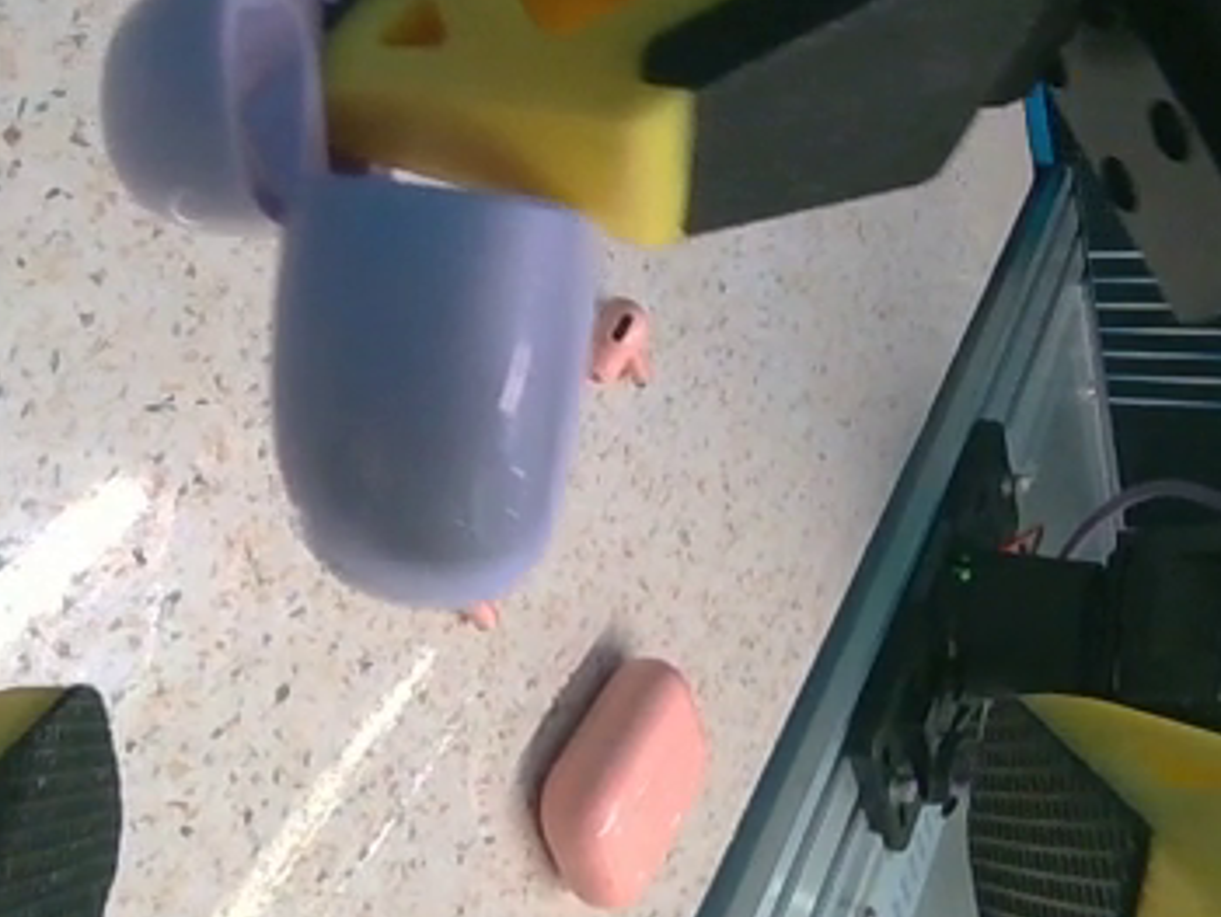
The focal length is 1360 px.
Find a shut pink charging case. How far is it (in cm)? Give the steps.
Position in the image: (619, 775)
Opposite edges: (570, 888), (679, 669)
Size in the image = √((679 − 570)² + (888 − 669)²) = 245 px
Real size ≈ 6.1 cm
Distance from the camera = focal length × real size ÷ size in the image = 1360 × 6.1 ÷ 245 = 33.9 cm
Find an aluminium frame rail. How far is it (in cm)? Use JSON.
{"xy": [835, 695], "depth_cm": 49.8}
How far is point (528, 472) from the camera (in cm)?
9.3
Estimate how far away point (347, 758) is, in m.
0.280
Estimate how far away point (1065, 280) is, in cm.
77.5
